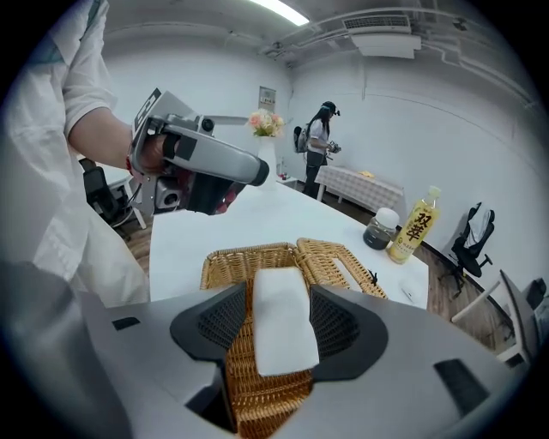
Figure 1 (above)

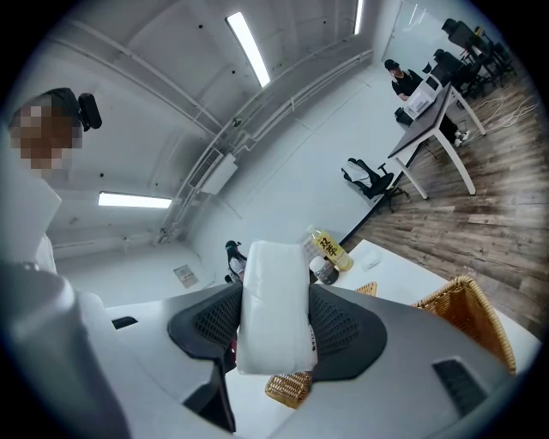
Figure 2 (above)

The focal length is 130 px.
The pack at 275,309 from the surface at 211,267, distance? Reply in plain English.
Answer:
~3680 millimetres
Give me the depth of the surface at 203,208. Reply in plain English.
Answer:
I'd estimate 3114 millimetres.
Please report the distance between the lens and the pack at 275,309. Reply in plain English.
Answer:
Approximately 88 millimetres.
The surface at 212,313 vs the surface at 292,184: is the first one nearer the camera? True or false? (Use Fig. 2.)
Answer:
True.
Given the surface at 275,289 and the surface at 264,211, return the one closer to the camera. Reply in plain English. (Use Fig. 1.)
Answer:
Pretty sure it's the surface at 275,289.
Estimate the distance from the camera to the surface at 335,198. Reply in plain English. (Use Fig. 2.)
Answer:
Maybe 2470 millimetres.
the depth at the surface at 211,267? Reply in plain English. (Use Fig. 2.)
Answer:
Close to 3131 millimetres.
